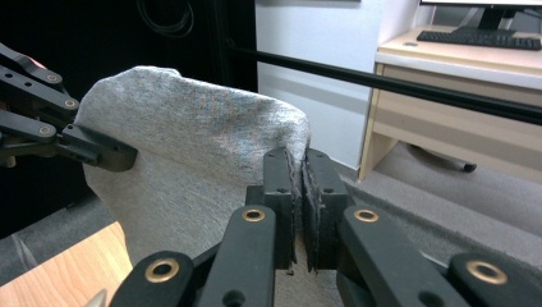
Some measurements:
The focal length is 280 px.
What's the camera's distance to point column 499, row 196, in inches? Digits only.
55.4
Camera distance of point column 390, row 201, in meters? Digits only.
1.419
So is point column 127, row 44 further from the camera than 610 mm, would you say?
Yes.
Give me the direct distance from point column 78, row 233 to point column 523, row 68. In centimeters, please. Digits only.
193.6
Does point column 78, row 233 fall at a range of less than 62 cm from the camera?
No.
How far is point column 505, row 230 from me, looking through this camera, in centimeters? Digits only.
123.0
